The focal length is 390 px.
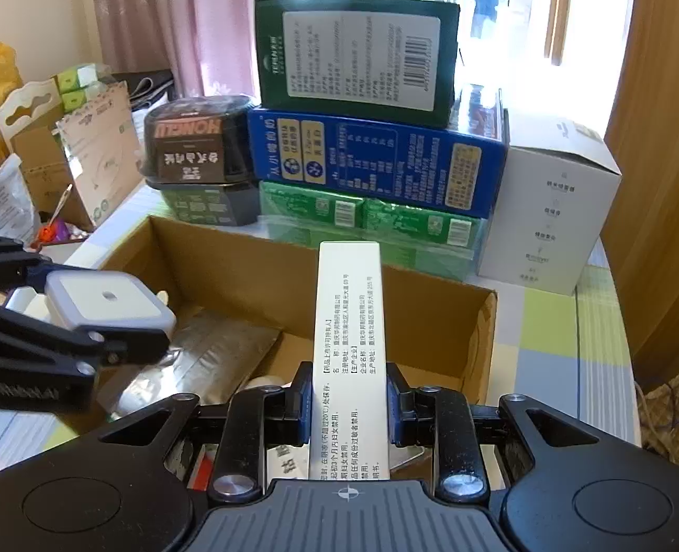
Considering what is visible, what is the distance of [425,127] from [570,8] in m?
0.601

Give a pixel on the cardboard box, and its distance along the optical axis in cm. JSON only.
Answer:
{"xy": [255, 276], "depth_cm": 35.7}

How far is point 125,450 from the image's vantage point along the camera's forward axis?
0.061 m

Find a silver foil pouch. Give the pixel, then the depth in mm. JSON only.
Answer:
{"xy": [202, 355], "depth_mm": 331}

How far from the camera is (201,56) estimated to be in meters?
1.336

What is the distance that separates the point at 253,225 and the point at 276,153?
0.146m

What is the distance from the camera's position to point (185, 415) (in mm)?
81

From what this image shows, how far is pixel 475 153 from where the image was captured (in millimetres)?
349

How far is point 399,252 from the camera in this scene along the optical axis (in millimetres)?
446

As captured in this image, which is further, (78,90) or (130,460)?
(78,90)

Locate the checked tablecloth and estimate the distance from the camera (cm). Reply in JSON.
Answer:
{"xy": [558, 334], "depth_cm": 39.7}

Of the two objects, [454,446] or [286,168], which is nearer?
[454,446]

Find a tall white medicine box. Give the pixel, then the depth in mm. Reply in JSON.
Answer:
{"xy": [348, 313], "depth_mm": 134}

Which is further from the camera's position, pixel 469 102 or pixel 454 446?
pixel 469 102

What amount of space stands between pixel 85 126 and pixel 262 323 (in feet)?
3.430

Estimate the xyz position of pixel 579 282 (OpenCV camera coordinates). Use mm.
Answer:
(320, 9, 453)

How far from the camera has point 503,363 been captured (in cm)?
37.6

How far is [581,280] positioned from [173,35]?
1598 mm

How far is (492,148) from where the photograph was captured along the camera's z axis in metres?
0.339

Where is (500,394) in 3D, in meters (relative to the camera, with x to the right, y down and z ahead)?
(0.158, 0.116, 0.350)

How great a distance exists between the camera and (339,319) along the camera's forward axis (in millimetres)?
133
